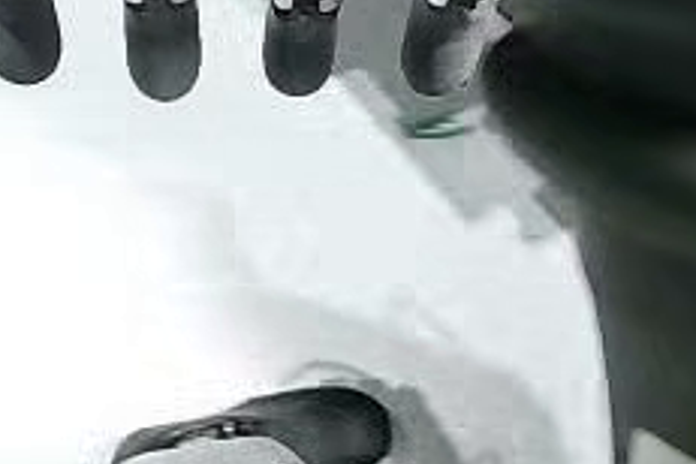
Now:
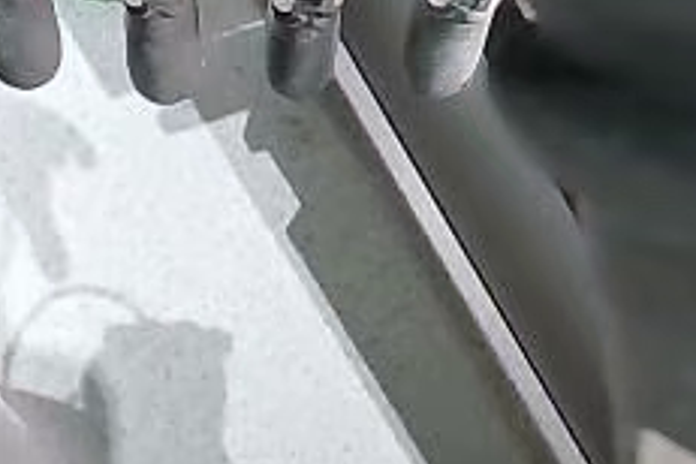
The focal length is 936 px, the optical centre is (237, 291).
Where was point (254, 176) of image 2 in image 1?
hidden
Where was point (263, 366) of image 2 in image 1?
out of view
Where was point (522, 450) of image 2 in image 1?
out of view
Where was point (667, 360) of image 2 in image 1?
on the gripper
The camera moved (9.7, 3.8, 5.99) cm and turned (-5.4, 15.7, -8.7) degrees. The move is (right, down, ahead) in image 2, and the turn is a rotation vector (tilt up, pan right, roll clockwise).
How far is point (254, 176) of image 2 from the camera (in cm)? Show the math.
Match in image 1: hidden, so can't triangulate
Estimated depth ≈ 69.0 cm
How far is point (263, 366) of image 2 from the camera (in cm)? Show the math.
Match in image 1: out of view, so can't triangulate
Estimated depth ≈ 69.1 cm
